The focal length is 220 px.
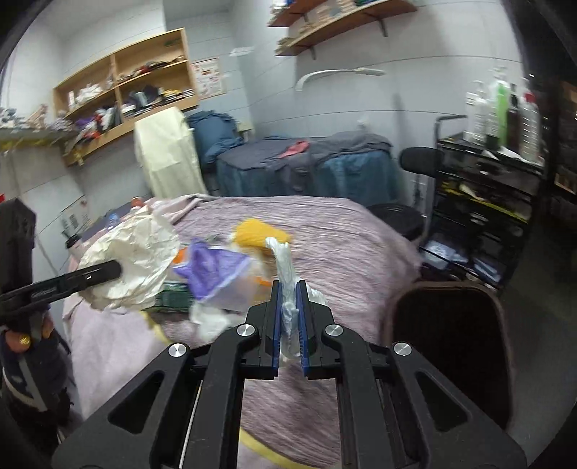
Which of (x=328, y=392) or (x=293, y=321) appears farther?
(x=328, y=392)

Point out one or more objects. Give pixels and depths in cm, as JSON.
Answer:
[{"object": "twisted white plastic bag", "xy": [283, 259], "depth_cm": 12.4}]

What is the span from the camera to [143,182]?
187.2 centimetres

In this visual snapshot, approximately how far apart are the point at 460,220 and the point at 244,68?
3.04 m

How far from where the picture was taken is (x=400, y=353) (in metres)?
0.06

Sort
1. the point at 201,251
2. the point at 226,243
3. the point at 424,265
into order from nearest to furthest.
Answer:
the point at 201,251
the point at 226,243
the point at 424,265

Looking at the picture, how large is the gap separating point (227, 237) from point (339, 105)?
136.5 centimetres

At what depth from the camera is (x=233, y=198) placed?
0.72 metres

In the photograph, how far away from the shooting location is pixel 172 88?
5.136ft

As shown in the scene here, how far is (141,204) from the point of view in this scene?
3.230ft

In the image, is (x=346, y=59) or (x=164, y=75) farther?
(x=164, y=75)

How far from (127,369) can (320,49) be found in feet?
6.20

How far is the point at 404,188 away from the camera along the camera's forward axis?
3.926 ft

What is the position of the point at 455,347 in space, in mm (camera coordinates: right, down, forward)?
(339, 233, 313)

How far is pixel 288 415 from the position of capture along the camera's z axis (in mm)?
154

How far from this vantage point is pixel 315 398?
0.17m

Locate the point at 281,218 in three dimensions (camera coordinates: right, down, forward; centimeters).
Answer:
(-1.8, -3.3, 48.5)

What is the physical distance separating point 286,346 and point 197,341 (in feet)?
0.75
